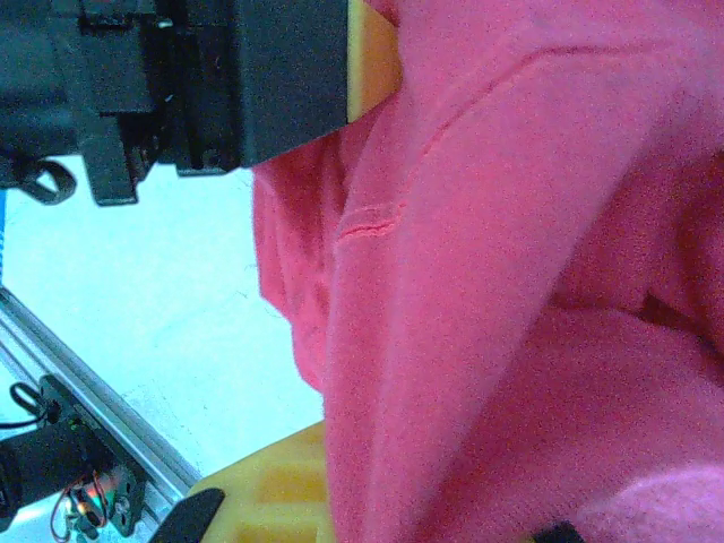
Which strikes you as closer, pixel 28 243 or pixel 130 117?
pixel 130 117

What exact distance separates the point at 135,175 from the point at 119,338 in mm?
336

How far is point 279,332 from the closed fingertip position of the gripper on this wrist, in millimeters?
190

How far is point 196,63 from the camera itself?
117 millimetres

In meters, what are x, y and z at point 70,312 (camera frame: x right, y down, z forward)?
(-0.289, 0.040, 0.446)

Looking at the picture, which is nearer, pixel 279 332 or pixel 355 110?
pixel 355 110

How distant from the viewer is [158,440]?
36.6 centimetres

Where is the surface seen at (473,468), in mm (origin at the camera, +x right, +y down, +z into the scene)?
(18, 30, 68)

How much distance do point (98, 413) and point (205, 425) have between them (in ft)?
0.537

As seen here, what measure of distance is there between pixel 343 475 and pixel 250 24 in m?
0.108

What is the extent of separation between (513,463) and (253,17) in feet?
0.380

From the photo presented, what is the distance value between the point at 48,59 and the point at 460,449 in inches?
5.09

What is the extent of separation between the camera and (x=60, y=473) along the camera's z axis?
39.1 cm

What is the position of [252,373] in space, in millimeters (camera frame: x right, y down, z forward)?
(-69, 67, 294)

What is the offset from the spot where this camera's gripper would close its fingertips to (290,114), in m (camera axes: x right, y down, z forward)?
(-0.020, -0.080, 0.033)

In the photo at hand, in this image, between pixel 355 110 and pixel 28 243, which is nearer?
pixel 355 110

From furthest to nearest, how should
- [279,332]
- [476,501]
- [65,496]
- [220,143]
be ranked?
[65,496], [279,332], [220,143], [476,501]

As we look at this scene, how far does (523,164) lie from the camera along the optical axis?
0.266 feet

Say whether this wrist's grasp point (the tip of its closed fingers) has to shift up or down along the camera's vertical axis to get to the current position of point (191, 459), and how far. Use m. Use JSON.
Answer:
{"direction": "down", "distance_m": 0.109}

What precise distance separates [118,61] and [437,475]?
103 millimetres

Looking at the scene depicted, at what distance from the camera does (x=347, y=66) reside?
0.415 feet

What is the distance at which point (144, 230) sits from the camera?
357 mm

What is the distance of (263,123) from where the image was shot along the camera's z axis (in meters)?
0.123

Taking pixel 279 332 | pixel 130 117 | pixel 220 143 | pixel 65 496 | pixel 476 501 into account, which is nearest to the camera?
pixel 476 501

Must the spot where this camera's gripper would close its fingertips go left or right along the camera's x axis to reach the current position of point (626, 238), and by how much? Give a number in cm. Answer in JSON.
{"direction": "right", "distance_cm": 6.5}

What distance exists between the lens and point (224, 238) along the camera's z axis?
0.988ft

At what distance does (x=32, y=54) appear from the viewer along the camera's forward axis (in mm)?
108
